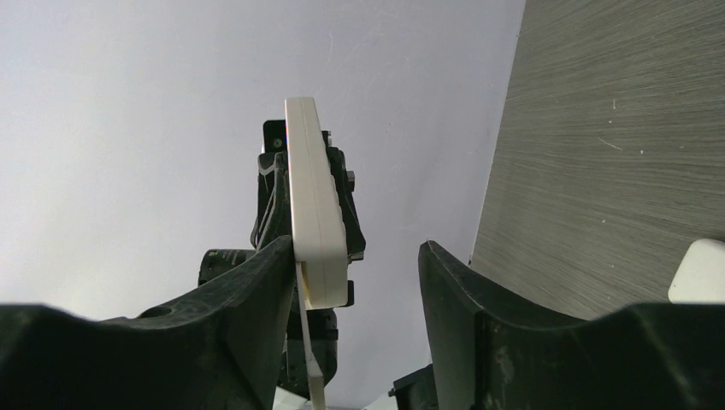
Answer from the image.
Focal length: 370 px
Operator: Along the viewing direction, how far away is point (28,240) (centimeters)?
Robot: Estimated at 64 centimeters.
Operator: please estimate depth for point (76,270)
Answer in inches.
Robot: About 26 inches from the camera.
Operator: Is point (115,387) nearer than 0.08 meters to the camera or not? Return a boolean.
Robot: true
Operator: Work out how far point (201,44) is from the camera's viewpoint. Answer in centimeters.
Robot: Around 61 centimeters.
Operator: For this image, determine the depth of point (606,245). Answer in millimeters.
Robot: 355 millimeters.
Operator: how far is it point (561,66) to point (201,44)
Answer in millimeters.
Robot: ~552 millimeters
